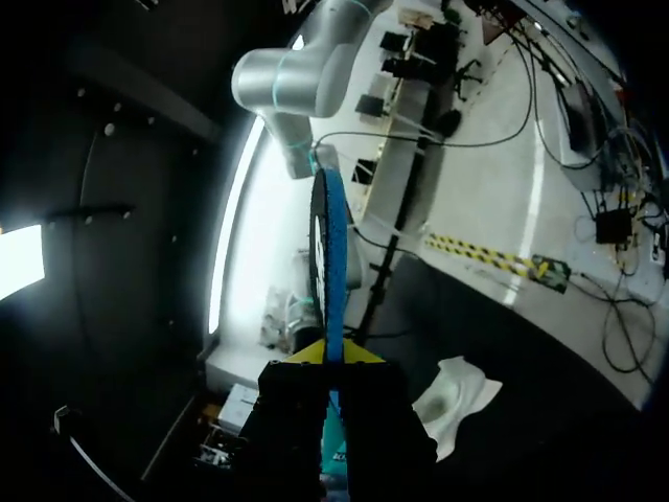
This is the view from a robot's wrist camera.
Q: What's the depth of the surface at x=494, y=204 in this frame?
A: Around 1.32 meters
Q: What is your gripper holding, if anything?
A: A thin, flat blue and black object
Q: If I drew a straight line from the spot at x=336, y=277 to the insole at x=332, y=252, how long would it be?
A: Around 0.01 meters
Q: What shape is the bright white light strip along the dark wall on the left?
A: Long, thin and slightly curved
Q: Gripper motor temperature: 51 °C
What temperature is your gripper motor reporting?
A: 51 °C
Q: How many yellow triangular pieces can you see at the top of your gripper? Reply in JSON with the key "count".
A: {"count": 2}
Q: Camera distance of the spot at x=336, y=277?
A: Around 0.08 meters
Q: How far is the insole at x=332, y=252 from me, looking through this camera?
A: Around 0.08 meters
